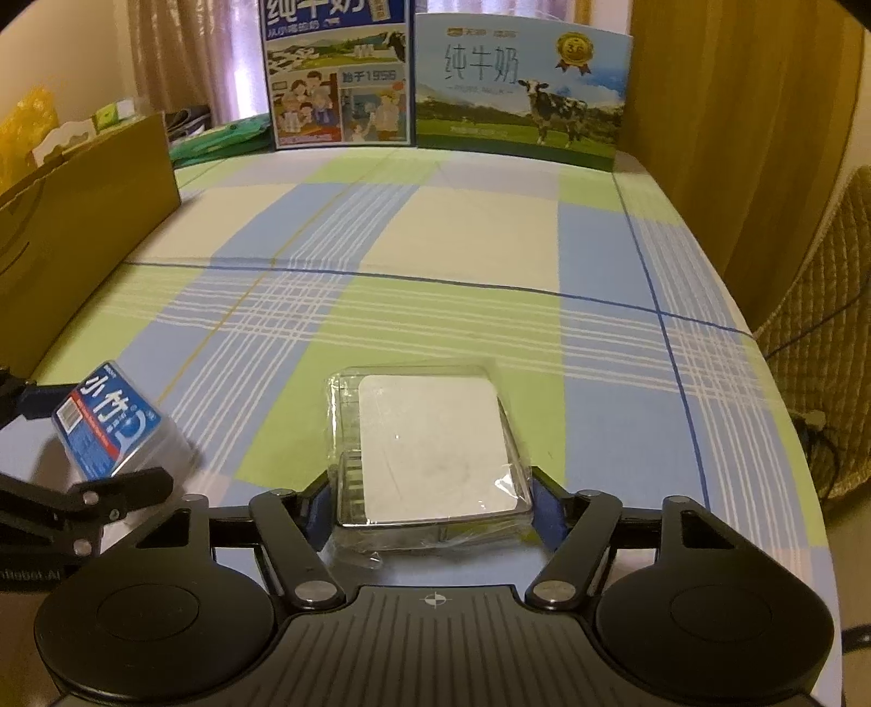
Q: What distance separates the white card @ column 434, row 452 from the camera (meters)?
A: 0.127 m
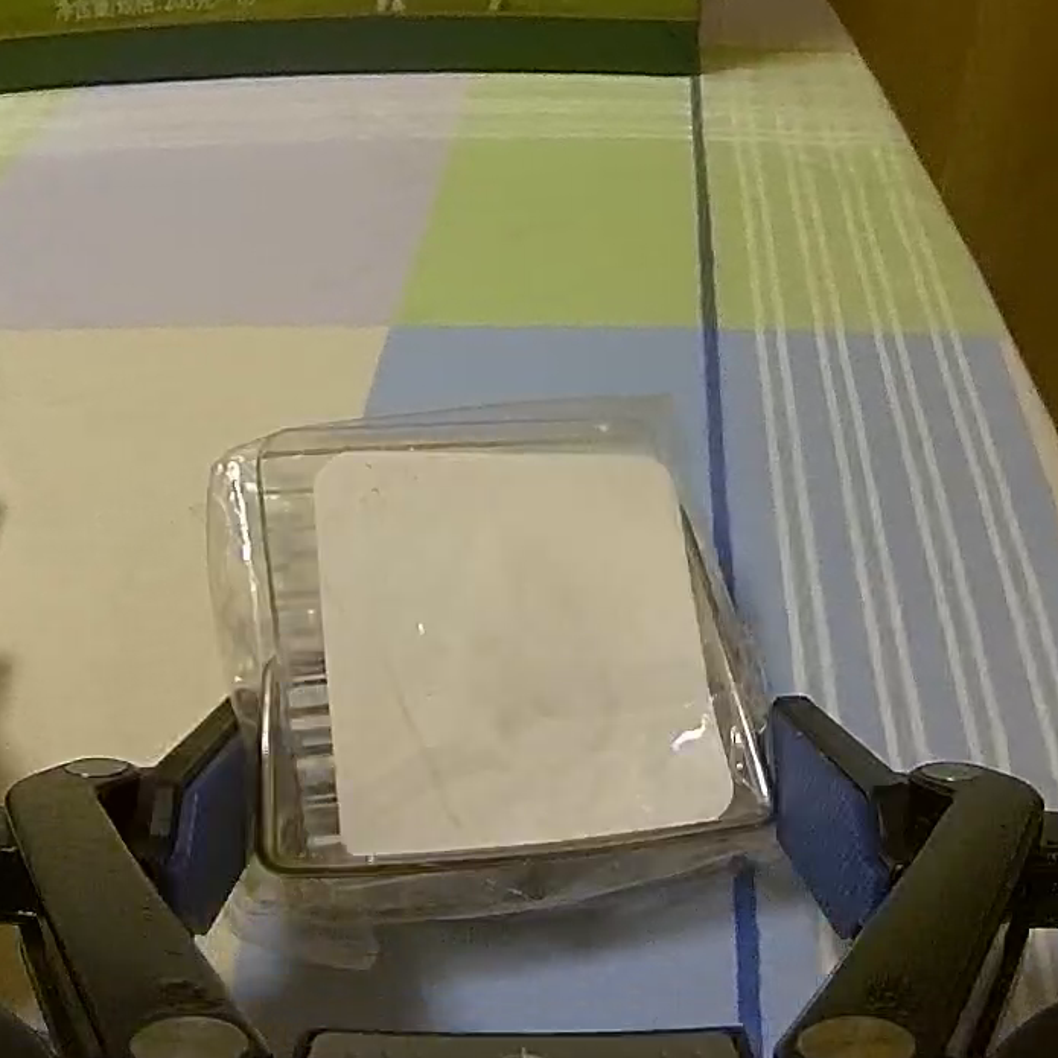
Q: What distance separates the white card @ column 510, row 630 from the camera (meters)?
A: 0.130 m
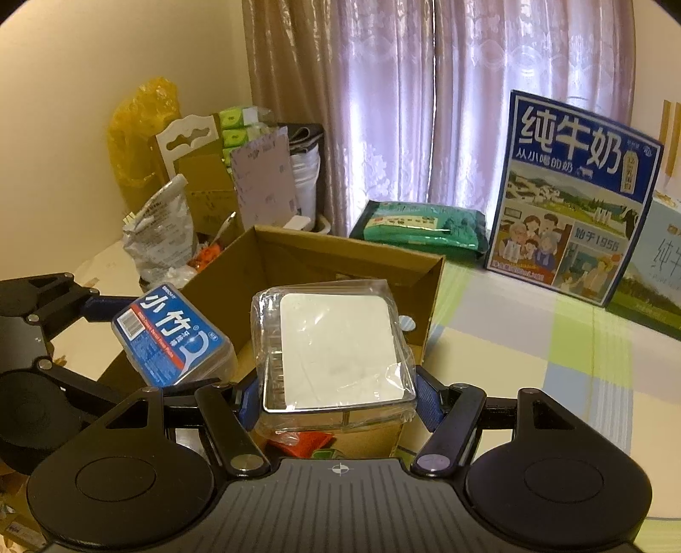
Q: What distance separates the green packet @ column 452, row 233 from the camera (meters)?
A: 0.466 m
